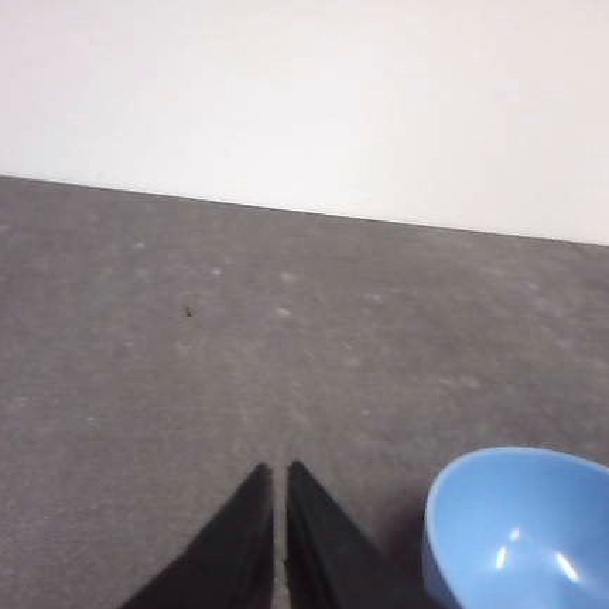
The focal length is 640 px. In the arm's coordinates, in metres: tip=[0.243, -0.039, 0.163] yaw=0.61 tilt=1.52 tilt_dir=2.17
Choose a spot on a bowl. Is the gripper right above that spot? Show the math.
Bowl: at (574, 568)
Going straight down, the gripper lands: below the picture
Error right in the picture ≈ 0.163 m
Error up in the picture ≈ 0.137 m
Picture right, in the arm's axes = (cos(yaw), sin(yaw)) = (cos(0.61), sin(0.61)) = (0.820, 0.573)
Picture up, in the arm's axes = (-sin(yaw), cos(yaw)) = (-0.573, 0.820)
Move = error right × picture right + error up × picture up = 0.163 × (0.820, 0.573) + 0.137 × (-0.573, 0.820) = (0.055, 0.206) m
New position = tip + move = (0.243, -0.039) + (0.055, 0.206) = (0.298, 0.167) m
Length of the move = √(0.055² + 0.206²) = 0.213 m
Lined up (within 0.02 m)? 0.213 ≥ 0.02, so no
